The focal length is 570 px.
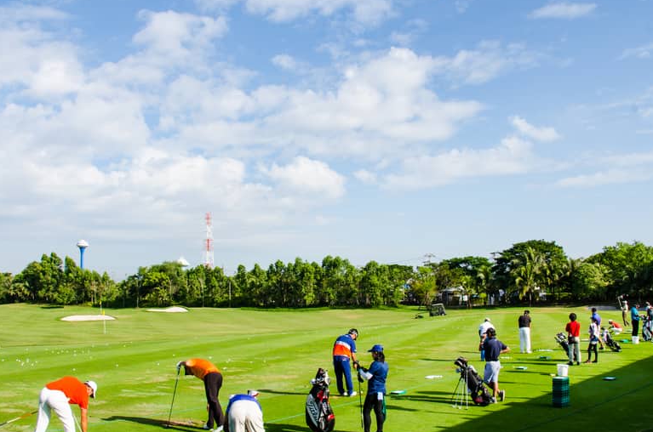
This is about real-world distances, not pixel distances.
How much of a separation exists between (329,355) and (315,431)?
14.5m

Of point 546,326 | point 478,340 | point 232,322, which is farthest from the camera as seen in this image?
point 232,322

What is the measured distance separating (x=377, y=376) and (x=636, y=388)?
32.7ft

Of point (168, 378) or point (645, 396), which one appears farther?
point (168, 378)

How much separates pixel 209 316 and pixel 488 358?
189 feet

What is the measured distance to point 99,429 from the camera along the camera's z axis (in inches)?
533

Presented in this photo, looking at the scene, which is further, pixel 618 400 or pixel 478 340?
pixel 478 340

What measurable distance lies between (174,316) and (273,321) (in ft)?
37.2

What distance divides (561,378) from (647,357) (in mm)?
12066

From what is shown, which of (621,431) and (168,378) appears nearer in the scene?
(621,431)

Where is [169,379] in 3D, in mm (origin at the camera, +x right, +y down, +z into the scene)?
(-5545, 5829, 20247)

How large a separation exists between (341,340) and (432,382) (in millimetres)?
4554

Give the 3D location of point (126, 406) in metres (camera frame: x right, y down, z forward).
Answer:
(-5.57, 5.34, 15.92)

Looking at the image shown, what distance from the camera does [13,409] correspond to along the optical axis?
1552 cm

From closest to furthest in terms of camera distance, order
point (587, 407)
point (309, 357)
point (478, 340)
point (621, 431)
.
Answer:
1. point (621, 431)
2. point (587, 407)
3. point (309, 357)
4. point (478, 340)

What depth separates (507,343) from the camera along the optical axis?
32.8m

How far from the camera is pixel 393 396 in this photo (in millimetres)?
17140

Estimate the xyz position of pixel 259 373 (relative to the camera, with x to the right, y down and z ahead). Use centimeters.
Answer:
(-254, 599, 2153)

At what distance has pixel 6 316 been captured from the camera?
206 ft

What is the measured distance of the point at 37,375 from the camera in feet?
69.5

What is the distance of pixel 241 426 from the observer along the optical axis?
924 centimetres

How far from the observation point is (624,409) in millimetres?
14742

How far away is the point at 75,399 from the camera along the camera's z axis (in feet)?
37.7
